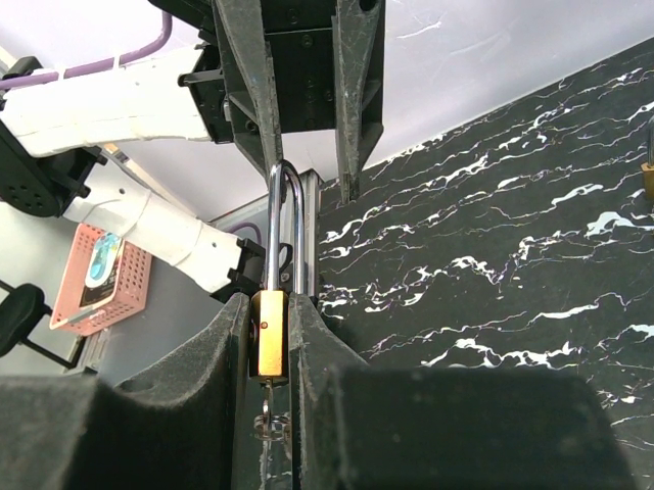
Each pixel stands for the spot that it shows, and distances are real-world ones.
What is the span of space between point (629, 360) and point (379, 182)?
1.361ft

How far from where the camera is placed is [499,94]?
703 millimetres

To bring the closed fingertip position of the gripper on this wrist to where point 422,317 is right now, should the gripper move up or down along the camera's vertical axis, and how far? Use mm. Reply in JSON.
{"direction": "down", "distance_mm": 68}

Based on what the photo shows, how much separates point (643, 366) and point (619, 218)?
0.529 ft

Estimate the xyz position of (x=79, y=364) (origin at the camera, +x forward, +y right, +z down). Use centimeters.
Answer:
(88.2, -51.9, 25.1)

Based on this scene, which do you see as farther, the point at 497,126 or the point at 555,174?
the point at 497,126

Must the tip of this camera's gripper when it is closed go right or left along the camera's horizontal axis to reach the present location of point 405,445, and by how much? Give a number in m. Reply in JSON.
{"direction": "right", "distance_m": 0.025}

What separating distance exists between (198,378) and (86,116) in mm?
354

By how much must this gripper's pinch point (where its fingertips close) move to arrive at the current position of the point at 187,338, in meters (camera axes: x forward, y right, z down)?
(0.599, -0.222, 0.142)

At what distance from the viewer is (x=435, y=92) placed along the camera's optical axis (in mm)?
710

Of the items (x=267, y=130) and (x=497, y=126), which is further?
(x=497, y=126)

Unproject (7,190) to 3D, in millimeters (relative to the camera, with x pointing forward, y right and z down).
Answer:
(398, -305, -52)

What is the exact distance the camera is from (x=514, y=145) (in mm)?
614

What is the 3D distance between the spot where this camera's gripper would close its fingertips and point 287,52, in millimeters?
128

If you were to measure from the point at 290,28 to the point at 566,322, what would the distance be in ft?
1.285

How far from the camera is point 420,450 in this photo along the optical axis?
31 mm

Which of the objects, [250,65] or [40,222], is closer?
[250,65]

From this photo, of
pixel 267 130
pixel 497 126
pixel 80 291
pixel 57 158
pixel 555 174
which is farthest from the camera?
pixel 80 291

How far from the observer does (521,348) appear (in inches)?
17.97

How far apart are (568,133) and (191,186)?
2.086 feet

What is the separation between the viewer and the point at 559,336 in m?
0.445

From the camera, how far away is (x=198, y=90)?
312mm

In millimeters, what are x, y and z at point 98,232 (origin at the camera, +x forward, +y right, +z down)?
(1047, -563, -32)

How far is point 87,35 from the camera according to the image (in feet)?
2.028

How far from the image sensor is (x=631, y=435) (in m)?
0.373

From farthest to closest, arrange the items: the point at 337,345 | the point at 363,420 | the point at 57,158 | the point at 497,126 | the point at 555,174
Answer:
the point at 497,126, the point at 555,174, the point at 57,158, the point at 337,345, the point at 363,420

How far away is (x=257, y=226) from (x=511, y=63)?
49.0 cm
